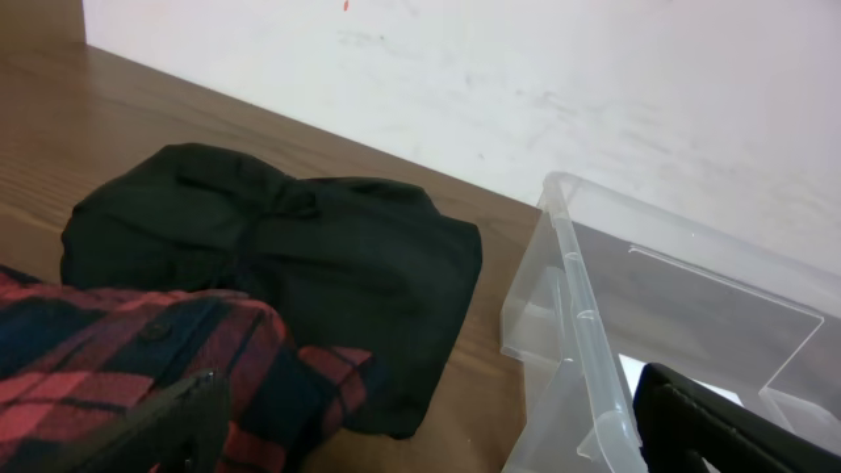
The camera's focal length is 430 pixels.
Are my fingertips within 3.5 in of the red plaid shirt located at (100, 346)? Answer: No
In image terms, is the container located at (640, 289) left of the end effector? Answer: No
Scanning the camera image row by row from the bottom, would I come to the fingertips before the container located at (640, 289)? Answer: Yes
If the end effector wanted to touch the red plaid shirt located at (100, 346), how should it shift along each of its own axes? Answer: 5.1 in left, 1.7 in down and 2.5 in forward
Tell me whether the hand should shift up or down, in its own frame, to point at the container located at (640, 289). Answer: Down
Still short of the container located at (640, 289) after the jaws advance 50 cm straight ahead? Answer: No
